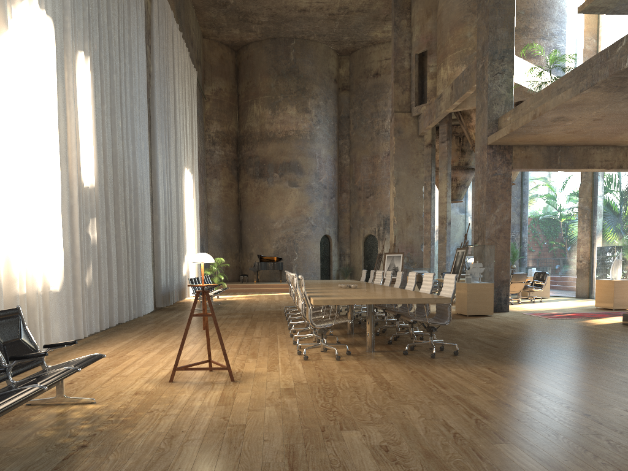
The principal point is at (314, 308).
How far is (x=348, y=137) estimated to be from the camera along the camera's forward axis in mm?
27269

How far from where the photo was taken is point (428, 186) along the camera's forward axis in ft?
66.7

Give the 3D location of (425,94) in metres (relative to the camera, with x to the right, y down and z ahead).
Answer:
(4.20, -8.03, 20.20)

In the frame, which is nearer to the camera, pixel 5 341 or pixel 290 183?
pixel 5 341

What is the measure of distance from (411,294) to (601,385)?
2605mm

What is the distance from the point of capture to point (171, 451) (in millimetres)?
3359

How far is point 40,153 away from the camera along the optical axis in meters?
6.67

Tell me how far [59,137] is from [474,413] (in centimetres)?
655

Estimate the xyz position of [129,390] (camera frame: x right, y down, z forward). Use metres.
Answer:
(-1.72, 0.77, 5.03)

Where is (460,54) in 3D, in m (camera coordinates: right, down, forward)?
(4.31, -7.44, 15.81)

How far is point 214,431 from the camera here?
3.76 m

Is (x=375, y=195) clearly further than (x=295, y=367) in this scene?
Yes

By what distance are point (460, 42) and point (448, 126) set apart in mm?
2991

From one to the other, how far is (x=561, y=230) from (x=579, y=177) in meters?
14.3

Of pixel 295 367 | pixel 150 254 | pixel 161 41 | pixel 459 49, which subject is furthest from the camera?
pixel 459 49

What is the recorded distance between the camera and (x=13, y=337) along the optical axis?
424 cm

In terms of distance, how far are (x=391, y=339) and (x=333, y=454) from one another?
15.2 feet

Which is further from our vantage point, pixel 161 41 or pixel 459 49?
pixel 459 49

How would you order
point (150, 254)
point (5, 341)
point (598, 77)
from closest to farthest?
point (5, 341) → point (598, 77) → point (150, 254)

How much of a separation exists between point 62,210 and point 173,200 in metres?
8.52

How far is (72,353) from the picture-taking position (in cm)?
719

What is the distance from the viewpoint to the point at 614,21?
21.4 m

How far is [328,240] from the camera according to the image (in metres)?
26.7
